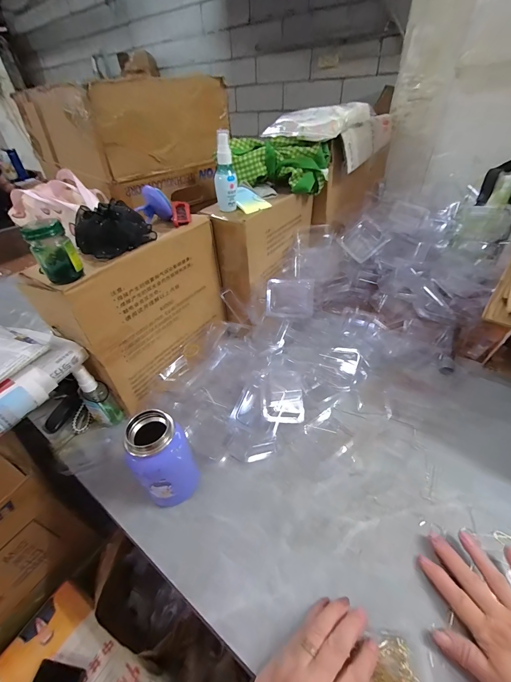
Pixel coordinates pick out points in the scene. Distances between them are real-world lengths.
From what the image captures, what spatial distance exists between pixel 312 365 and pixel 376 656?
402mm

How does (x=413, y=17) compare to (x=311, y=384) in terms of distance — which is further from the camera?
(x=413, y=17)

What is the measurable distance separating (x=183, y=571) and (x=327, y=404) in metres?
0.321

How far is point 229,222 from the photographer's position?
0.520 meters

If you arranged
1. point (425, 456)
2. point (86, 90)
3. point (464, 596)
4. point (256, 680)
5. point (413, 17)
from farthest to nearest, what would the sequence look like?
1. point (413, 17)
2. point (86, 90)
3. point (425, 456)
4. point (464, 596)
5. point (256, 680)

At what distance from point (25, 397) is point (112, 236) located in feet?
0.773

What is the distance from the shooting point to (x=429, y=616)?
1.018 feet

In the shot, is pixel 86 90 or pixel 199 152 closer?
pixel 86 90

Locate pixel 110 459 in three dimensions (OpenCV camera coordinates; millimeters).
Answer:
(-235, 192, 476)

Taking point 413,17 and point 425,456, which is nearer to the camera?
point 425,456

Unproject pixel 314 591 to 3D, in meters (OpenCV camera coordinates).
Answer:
(0.068, 0.286, 0.335)

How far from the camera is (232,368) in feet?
1.797

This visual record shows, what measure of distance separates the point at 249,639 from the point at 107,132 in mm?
784

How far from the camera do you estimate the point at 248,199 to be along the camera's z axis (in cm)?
56.2

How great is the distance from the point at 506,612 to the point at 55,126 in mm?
1159

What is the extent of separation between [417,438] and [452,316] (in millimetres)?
266

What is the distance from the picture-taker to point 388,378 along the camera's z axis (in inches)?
22.21

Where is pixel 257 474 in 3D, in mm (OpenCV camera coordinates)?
(3, 201, 444)

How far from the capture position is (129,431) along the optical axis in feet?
1.158

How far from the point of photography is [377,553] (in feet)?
1.180

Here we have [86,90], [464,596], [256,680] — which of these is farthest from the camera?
[86,90]

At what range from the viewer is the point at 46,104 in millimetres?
668

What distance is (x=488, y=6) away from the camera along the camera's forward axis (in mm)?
617
